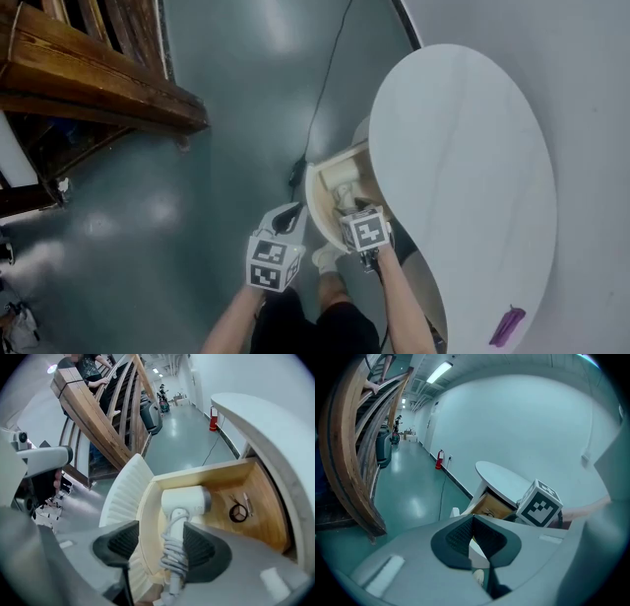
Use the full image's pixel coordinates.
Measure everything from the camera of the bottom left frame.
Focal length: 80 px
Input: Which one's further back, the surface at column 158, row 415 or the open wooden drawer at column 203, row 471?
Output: The surface at column 158, row 415
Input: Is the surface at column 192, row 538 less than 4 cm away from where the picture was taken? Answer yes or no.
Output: No
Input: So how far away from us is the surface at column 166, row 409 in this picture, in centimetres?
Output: 293.8 cm
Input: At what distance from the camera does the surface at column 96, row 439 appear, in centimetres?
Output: 52.6 cm
